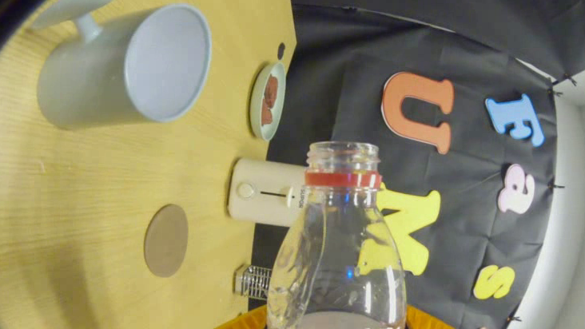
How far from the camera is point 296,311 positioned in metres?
0.086

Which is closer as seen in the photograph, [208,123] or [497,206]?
[208,123]

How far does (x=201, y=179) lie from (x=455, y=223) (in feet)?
2.908

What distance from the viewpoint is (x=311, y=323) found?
0.267ft

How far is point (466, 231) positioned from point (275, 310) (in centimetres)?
100.9

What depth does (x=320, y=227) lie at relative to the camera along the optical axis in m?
0.096

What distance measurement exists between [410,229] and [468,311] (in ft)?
2.015

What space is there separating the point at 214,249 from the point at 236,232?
0.388 ft

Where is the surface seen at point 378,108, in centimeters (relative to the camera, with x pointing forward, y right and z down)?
(82.6, 27.7, -22.4)

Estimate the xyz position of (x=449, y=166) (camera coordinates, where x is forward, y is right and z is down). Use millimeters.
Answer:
(823, 558, -10)

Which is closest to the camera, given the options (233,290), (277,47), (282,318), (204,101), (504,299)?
(282,318)

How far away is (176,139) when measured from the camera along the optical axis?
30.2 cm

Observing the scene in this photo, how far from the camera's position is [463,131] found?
2.725ft

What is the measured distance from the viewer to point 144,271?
0.807ft

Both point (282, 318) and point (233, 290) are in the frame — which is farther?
point (233, 290)

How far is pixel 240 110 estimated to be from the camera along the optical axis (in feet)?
1.636

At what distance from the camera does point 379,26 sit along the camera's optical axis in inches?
33.30

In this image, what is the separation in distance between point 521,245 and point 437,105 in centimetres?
85.3

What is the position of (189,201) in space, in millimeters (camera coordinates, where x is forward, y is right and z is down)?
(353, -149, 55)

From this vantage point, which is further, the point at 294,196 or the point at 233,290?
the point at 233,290

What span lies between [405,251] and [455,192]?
317 millimetres

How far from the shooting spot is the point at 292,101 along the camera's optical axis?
0.823m

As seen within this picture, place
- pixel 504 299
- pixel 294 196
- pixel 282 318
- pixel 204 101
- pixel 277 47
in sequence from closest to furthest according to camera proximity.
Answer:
pixel 282 318
pixel 204 101
pixel 294 196
pixel 277 47
pixel 504 299
